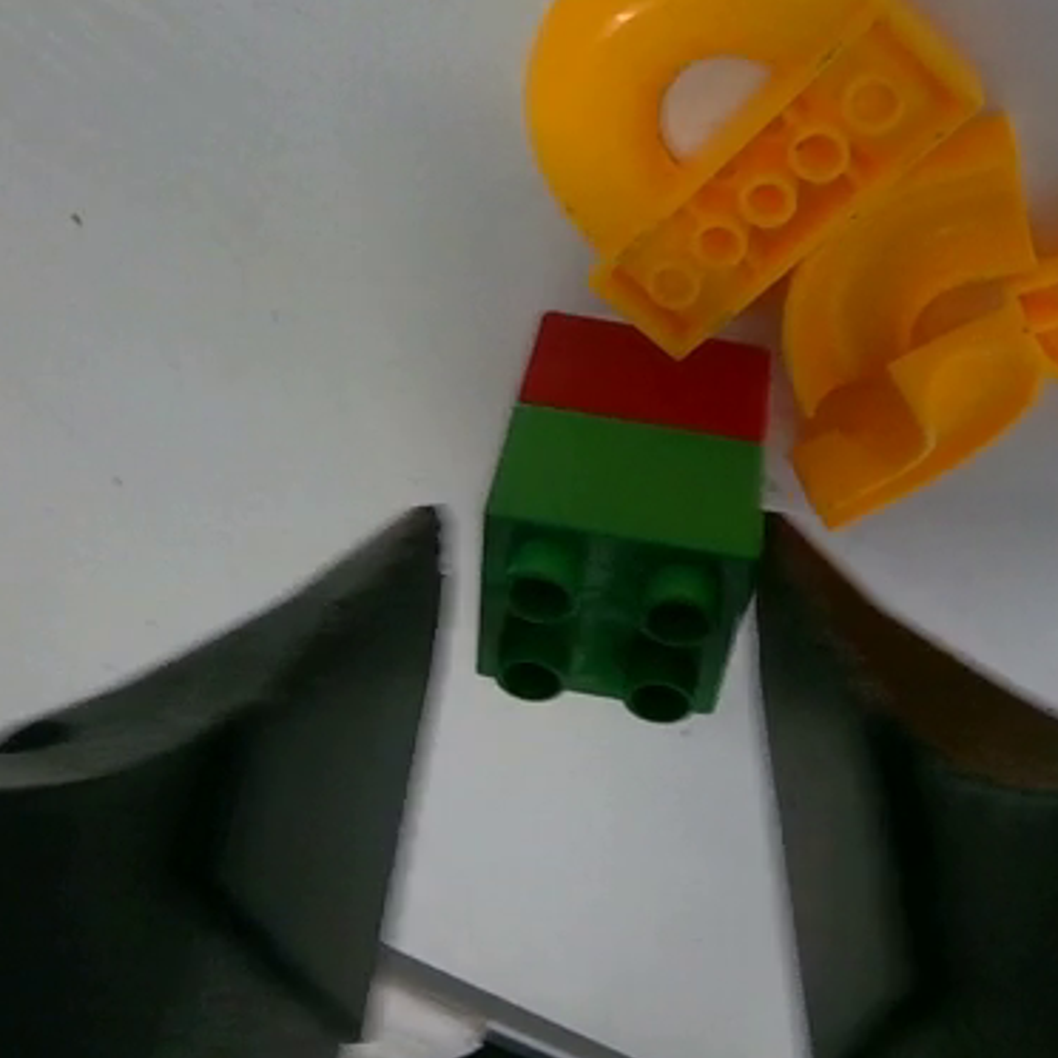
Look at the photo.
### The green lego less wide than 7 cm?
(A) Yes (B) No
(A) Yes

